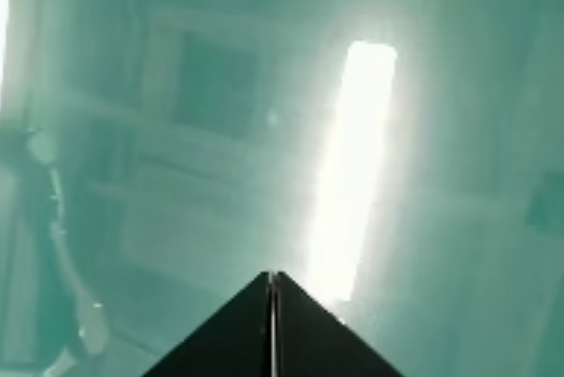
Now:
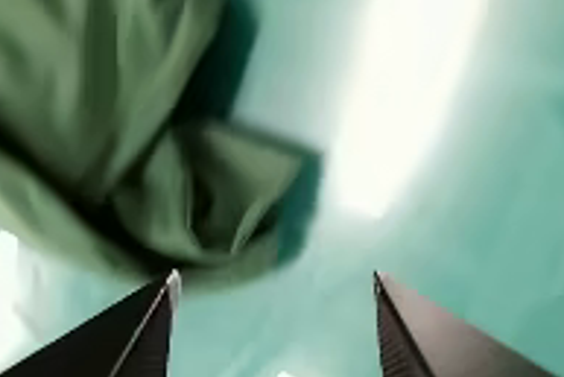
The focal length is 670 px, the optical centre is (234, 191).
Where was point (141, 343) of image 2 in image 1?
on the gripper
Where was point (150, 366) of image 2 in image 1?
on the gripper
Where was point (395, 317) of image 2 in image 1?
on the gripper
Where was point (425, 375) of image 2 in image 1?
on the gripper
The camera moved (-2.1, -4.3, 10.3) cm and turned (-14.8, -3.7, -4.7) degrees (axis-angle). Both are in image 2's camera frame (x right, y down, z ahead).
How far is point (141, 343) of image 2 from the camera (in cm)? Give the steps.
Match in image 1: it moves with the camera, so can't triangulate
Depth by eye ≈ 13.8 cm
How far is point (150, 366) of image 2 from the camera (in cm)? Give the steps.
Match in image 1: it moves with the camera, so can't triangulate
Depth by eye ≈ 14.6 cm
